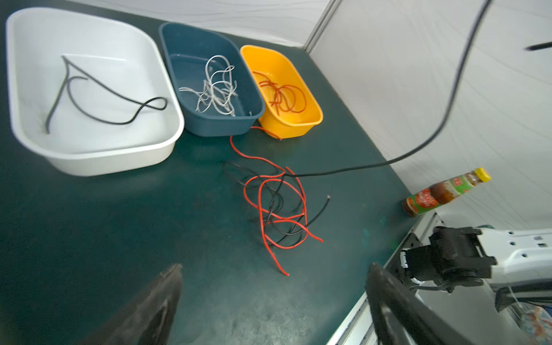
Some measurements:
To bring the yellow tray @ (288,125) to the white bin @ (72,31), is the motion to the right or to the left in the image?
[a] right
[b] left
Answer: b
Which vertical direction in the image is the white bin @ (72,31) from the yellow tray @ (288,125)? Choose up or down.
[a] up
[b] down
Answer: a
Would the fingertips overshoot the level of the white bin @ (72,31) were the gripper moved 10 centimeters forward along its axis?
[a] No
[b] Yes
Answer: a
